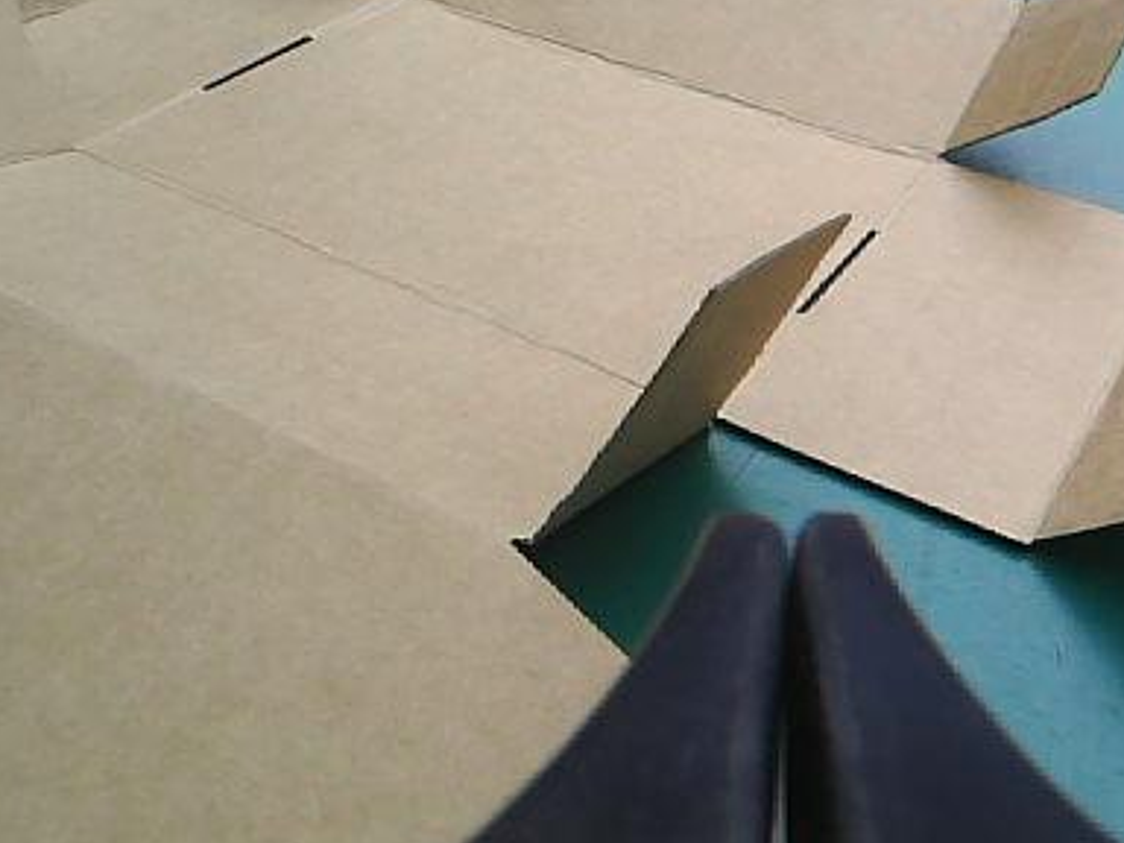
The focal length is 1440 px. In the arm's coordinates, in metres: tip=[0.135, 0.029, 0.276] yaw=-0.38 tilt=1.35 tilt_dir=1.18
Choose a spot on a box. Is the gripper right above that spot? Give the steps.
Box: at (513, 188)
Spot straight below the gripper: below the image
Error right in the image ≈ -0.086 m
Error up in the image ≈ 0.374 m
Image right, in the arm's axes = (cos(yaw), sin(yaw)) = (cos(-0.38), sin(-0.38)) = (0.929, -0.371)
Image up, in the arm's axes = (-sin(yaw), cos(yaw)) = (0.371, 0.929)
Move = error right × image right + error up × image up = -0.086 × (0.929, -0.371) + 0.374 × (0.371, 0.929) = (0.059, 0.379) m
Goal = tip + move = (0.135, 0.029) + (0.059, 0.379) = (0.194, 0.408) m
Distance to move = √(0.059² + 0.379²) = 0.384 m
Lined up (within 0.02 m)? 0.384 ≥ 0.02, so no
